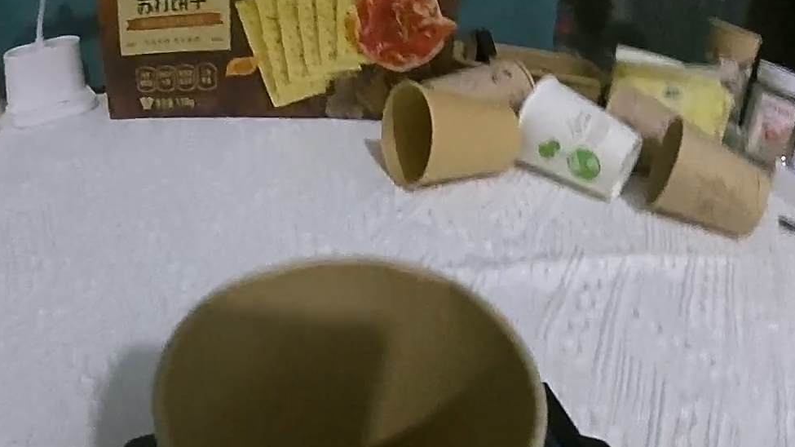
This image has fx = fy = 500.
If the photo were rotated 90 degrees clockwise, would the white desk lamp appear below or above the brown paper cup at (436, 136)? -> above
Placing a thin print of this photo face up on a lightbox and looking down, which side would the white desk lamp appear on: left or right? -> left
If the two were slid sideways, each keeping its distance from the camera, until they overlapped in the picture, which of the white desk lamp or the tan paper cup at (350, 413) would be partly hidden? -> the white desk lamp
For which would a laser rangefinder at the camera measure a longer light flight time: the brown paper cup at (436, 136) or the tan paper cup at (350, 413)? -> the brown paper cup
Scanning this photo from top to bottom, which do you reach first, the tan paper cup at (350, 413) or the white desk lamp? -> the white desk lamp
